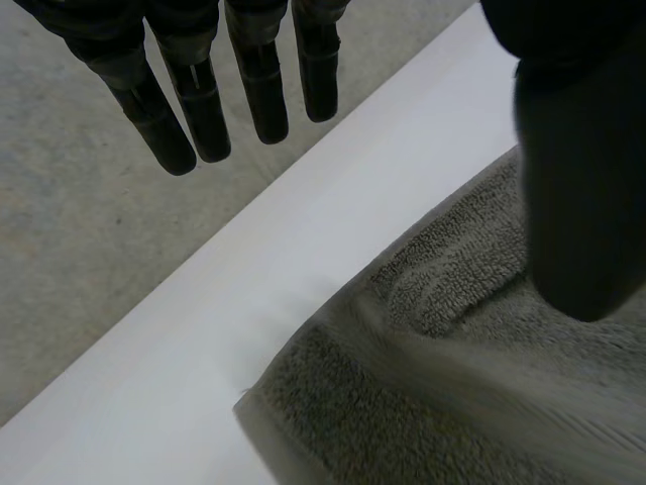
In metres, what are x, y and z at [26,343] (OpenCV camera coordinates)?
(-0.369, 0.121, 0.487)

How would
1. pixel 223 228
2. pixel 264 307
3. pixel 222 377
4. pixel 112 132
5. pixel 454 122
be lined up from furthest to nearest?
pixel 223 228, pixel 112 132, pixel 454 122, pixel 264 307, pixel 222 377

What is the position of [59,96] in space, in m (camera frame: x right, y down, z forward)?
(-0.314, -0.177, 0.465)

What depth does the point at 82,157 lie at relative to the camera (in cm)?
48.7

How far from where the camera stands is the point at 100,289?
0.522 metres

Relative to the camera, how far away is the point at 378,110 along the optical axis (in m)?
0.608

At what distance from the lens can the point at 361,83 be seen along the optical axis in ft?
2.265

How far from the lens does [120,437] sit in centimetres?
32.2

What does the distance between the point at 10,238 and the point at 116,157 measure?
0.154 m

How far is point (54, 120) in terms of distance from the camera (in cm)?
46.7

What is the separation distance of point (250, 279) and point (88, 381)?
224mm

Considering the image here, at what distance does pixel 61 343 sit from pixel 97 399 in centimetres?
15.8

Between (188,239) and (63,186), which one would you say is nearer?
(63,186)

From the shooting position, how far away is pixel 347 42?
26.10 inches

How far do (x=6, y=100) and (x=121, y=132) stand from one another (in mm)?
117

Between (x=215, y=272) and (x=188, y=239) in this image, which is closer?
(x=215, y=272)

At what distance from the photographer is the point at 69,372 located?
1.634ft

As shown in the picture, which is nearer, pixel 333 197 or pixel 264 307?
pixel 264 307

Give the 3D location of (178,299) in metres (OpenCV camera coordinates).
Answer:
(-0.178, 0.065, 0.482)

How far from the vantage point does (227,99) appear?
0.573m

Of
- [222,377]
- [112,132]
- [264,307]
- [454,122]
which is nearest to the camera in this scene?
[222,377]

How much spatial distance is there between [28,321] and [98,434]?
9.06 inches

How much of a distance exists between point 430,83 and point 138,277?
496 mm
